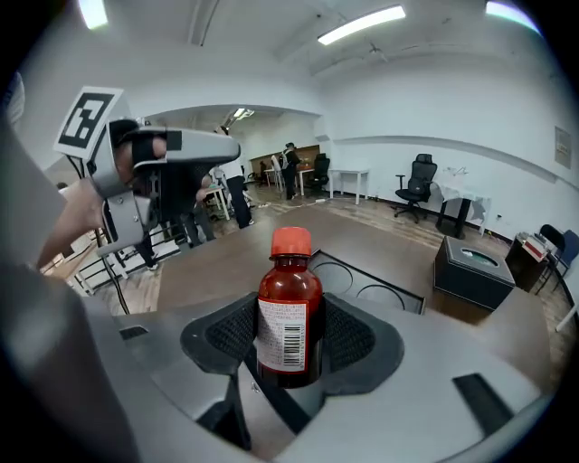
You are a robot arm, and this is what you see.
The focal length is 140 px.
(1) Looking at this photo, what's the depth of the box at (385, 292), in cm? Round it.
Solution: 21 cm
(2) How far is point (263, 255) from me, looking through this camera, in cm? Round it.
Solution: 44 cm
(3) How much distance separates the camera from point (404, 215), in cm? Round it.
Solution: 226 cm
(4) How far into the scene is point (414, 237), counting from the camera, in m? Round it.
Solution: 1.66 m
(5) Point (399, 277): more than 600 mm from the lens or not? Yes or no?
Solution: no
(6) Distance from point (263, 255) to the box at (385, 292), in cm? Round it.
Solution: 35 cm
